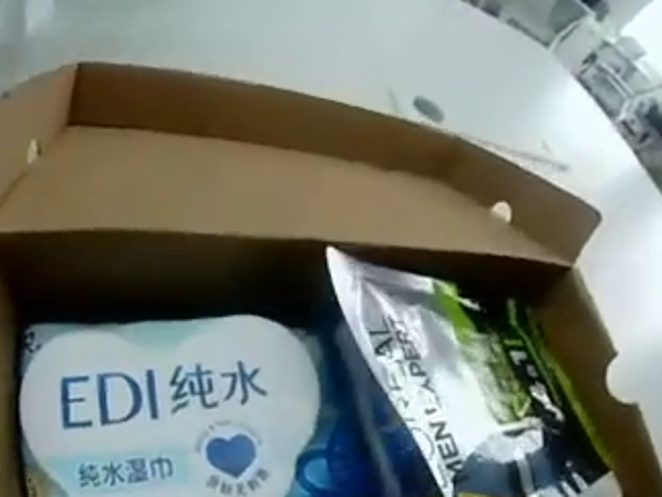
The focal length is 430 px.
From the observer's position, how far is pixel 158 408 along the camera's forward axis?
0.129 m

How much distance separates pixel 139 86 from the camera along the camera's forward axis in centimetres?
24.2

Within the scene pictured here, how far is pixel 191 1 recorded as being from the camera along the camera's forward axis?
0.418m

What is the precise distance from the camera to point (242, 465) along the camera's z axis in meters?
0.126

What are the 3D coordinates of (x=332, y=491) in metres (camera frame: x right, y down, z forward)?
(-0.003, 0.085, 0.138)

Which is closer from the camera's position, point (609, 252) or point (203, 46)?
point (203, 46)

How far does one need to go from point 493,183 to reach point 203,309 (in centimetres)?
22.8

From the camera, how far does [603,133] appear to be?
783mm

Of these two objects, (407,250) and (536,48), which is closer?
(407,250)

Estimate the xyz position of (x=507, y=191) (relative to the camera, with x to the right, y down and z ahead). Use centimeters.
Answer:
(12.4, -4.3, 29.0)

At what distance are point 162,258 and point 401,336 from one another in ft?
0.299

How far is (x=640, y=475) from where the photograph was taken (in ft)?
0.535

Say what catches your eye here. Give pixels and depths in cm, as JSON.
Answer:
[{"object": "open cardboard shoe box", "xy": [258, 144], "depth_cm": 29.2}]

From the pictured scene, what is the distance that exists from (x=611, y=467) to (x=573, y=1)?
3.104m

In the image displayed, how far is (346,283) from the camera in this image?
0.521 feet

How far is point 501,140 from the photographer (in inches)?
19.60

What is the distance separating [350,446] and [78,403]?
0.333ft
